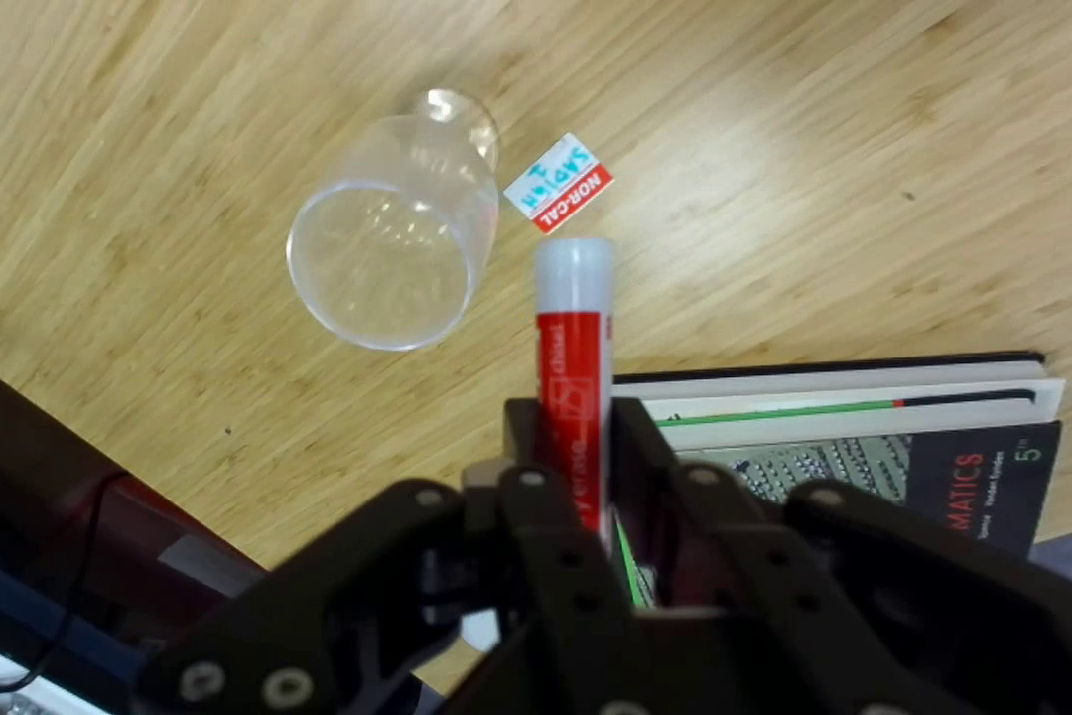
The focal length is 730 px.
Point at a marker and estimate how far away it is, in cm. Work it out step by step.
Position in the image: (573, 259)
Edge pixels: (538, 391), (610, 391)
Apparent span = 610 - 538 = 72 px
Real span ≈ 1.6 cm
Depth = focal length × real span / apparent span = 730 × 1.6 / 72 = 16.2 cm
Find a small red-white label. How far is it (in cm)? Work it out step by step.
Position in the image: (569, 334)
Edge pixels: (547, 422), (599, 422)
Apparent span = 599 - 547 = 52 px
Real span ≈ 1.1 cm
Depth = focal length × real span / apparent span = 730 × 1.1 / 52 = 15.4 cm
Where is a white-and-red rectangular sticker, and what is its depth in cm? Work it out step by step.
Position in the image: (564, 180)
Edge pixels: (525, 214), (591, 155)
Apparent span = √((591 - 525)² + (214 - 155)²) = 89 px
Real span ≈ 5.0 cm
Depth = focal length × real span / apparent span = 730 × 5.0 / 89 = 41.0 cm
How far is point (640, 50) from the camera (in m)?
0.360
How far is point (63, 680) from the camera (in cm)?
66.1
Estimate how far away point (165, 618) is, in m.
1.178
